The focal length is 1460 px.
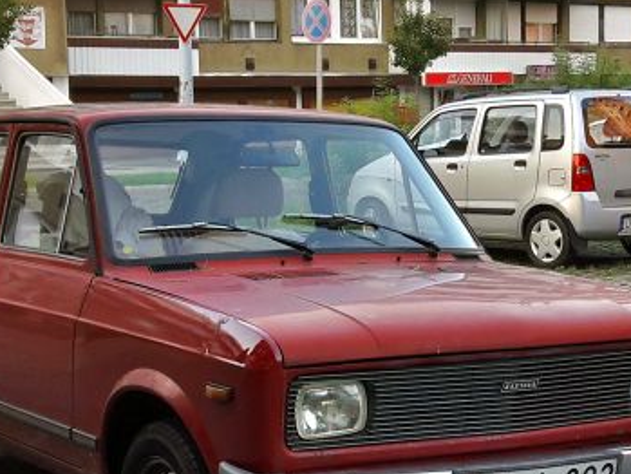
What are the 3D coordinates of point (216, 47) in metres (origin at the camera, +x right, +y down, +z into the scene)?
(-2.97, -5.65, 43.65)

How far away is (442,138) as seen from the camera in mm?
16980

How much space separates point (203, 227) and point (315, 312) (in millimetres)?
1016

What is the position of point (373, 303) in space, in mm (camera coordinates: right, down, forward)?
(182, 208, 4595)

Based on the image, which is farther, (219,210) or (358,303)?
(219,210)

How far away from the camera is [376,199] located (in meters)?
5.87

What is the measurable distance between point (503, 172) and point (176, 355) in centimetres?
1181

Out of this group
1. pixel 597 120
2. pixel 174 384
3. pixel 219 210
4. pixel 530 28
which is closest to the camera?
pixel 174 384

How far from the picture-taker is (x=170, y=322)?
458cm

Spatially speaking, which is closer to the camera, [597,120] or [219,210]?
[219,210]

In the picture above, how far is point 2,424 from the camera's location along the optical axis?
18.7 ft

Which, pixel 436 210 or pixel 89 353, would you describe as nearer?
pixel 89 353

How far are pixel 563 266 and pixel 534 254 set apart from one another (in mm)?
367

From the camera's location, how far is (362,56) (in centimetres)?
4742

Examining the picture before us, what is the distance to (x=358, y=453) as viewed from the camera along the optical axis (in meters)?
4.30

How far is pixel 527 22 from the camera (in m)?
53.2

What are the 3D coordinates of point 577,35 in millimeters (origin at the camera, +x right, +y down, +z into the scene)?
(9836, -7564, 55020)

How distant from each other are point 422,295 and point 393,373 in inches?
19.6

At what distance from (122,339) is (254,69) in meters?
40.2

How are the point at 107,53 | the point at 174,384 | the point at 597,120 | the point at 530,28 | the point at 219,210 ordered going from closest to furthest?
the point at 174,384 → the point at 219,210 → the point at 597,120 → the point at 107,53 → the point at 530,28

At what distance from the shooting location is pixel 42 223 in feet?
18.6

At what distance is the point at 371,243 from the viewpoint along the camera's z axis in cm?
562

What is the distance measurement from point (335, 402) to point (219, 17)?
1587 inches
